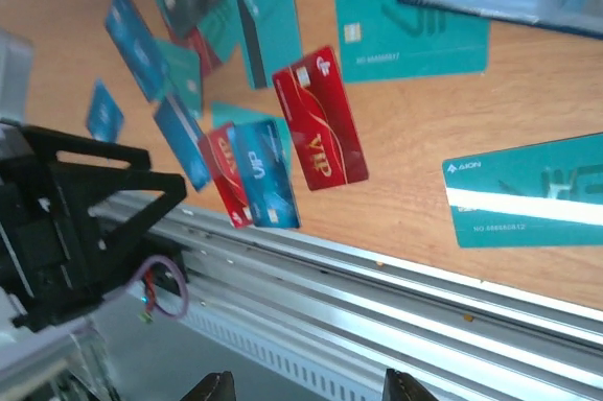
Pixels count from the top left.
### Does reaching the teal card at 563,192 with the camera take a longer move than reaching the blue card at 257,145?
No

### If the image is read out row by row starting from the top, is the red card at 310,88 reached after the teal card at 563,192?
No

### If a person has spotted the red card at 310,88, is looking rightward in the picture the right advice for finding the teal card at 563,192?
Yes

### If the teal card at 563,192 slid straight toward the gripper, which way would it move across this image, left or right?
Left

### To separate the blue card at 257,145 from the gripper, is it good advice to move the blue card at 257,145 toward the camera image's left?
Yes

